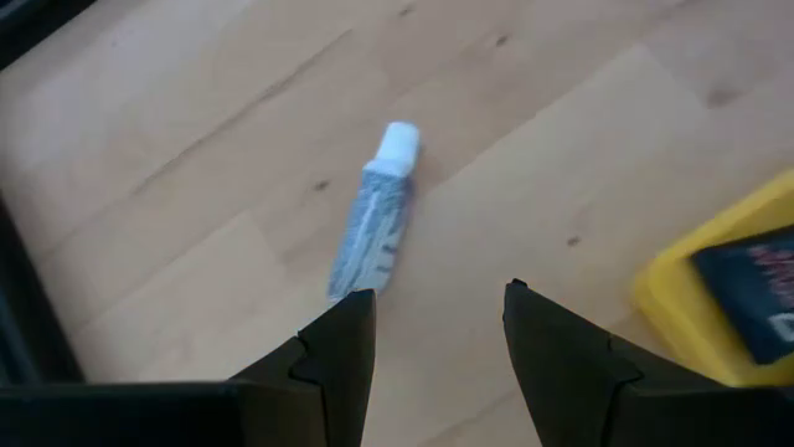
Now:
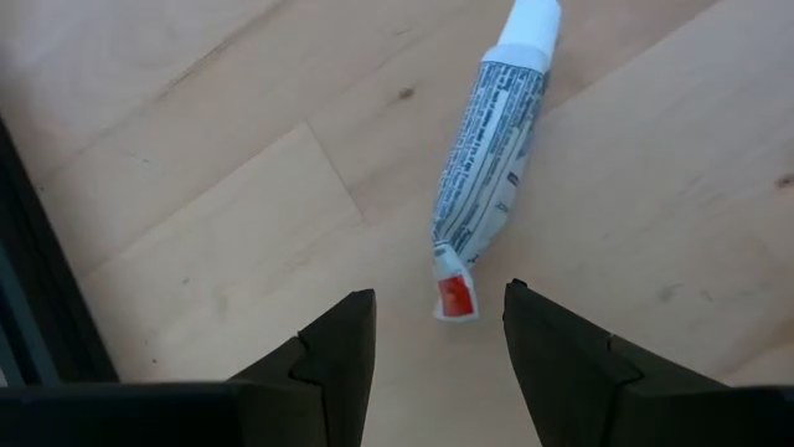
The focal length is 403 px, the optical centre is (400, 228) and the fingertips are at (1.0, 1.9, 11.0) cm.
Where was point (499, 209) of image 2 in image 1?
[378, 270]
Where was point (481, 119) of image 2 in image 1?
[361, 212]
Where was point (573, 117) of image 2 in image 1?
[436, 202]
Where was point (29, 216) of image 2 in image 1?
[29, 287]
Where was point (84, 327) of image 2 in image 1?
[75, 372]
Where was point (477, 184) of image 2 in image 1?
[358, 256]
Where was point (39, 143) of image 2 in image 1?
[40, 229]
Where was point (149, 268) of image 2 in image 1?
[128, 322]
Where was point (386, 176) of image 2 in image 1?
[306, 247]
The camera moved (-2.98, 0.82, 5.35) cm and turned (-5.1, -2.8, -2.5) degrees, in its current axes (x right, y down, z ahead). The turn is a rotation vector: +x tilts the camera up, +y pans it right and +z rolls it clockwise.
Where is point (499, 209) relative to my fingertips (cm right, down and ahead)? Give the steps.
Match in image 1: (378, 270)
Lens distortion: small
With the camera's turn undone = (378, 270) rotated by (5.1, 2.8, 2.5) degrees = (397, 233)
Disparity in x = 397 − 499 = -102 px
Pixels from centre = 397 − 400 = -3 px
Depth = (focal length × move right − pixels from centre × move ahead) / disparity = (403 × (-2.98) − (-3) × 5.35) / (-102) = (-1200.94 − (-16.05)) / (-102) = -1184.89 / (-102) = 11.6 cm
Right of the camera = (x − centre x) × depth / focal length = (499 − 400) × 11.6 / 403 = 2.8 cm
Down from the camera = (y − centre y) × depth / focal length = (209 − 228) × 11.6 / 403 = -0.5 cm
Offset = (right, down, depth) − fingertips = (2.8, -0.5, 11.6) − (1.0, 1.9, 11.0) = (1.8, -2.4, 0.6) cm
Would closing now pinch that exact spot? no
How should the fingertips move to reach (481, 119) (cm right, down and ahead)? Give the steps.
Match in image 1: (361, 212)
Lens distortion: small
With the camera's turn undone = (361, 212) rotated by (5.1, 2.8, 2.5) degrees = (382, 175)
Disparity in x = 382 − 481 = -99 px
Pixels from centre = 382 − 400 = -18 px
Depth = (focal length × move right − pixels from centre × move ahead) / disparity = (403 × (-2.98) − (-18) × 5.35) / (-99) = (-1200.94 − (-96.3)) / (-99) = -1104.64 / (-99) = 11.2 cm
Right of the camera = (x − centre x) × depth / focal length = (481 − 400) × 11.2 / 403 = 2.3 cm
Down from the camera = (y − centre y) × depth / focal length = (119 − 228) × 11.2 / 403 = -3.0 cm
Offset = (right, down, depth) − fingertips = (2.3, -3.0, 11.2) − (1.0, 1.9, 11.0) = (1.3, -4.9, 0.2) cm
Would closing now pinch that exact spot? no
